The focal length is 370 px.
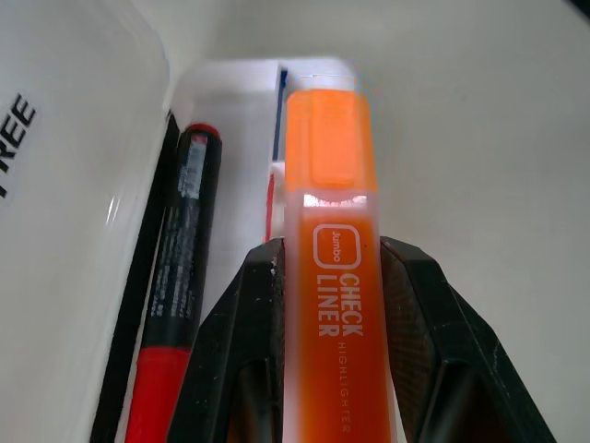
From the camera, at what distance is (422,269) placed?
0.256ft

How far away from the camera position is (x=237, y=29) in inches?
8.43

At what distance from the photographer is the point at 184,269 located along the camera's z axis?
12.7cm

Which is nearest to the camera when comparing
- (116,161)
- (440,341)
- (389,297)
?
(440,341)

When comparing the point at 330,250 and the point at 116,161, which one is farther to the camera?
the point at 116,161

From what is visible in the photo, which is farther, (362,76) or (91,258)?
(362,76)

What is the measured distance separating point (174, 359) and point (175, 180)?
0.07m

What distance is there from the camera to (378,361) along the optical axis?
8.2 centimetres

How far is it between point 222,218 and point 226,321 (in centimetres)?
9.2

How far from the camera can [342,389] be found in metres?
0.08

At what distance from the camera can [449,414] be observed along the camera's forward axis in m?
0.06

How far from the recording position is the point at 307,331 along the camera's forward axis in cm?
8.4

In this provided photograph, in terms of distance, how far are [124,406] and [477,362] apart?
111mm

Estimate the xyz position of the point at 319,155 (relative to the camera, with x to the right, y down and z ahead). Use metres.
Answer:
(0.007, -0.019, 0.103)

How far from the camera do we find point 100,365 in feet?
0.39

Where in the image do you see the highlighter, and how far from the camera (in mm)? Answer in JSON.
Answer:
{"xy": [330, 277], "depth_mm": 89}

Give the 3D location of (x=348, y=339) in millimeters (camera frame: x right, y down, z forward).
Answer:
(12, 26, 83)
